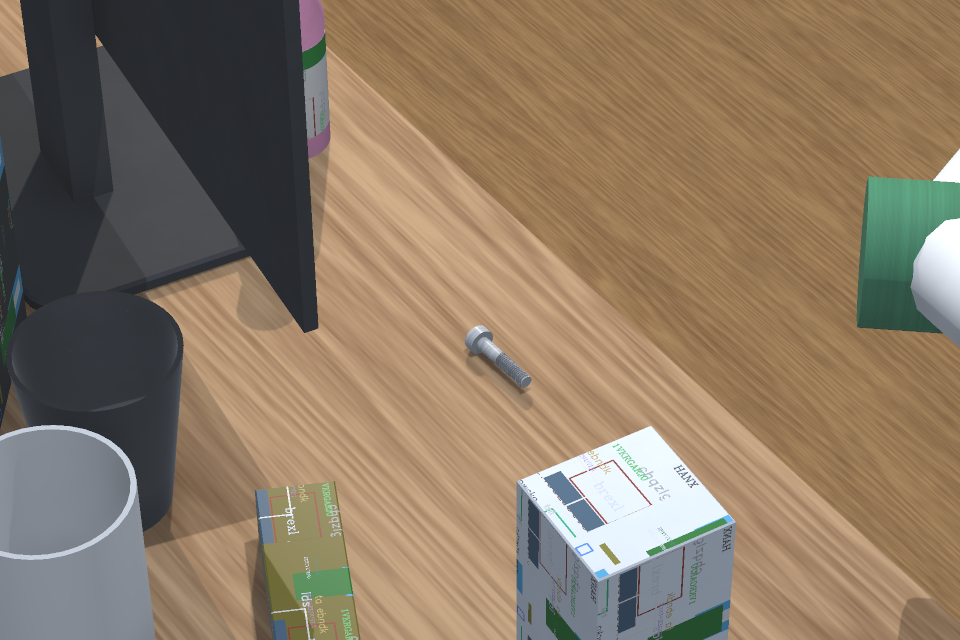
The bolt seen at x=485, y=345 lies at a distance from the cup seen at x=106, y=370 of about 0.2 meters.
From the lens, the cup seen at x=106, y=370 is about 1.6 meters away.
The 3D distance between point x=521, y=263 and point x=334, y=275 comes to 0.1 meters.
The distance from the camera to the bolt seen at x=485, y=345 comes out to 1.7 meters.
The scene depth at point x=334, y=275 is 1.8 meters.
Point x=777, y=297 and point x=440, y=474 are 1.4 meters apart.
The scene depth at point x=440, y=474 is 1.6 meters.
Point x=159, y=189 has a depth from the camera of 1.8 meters.
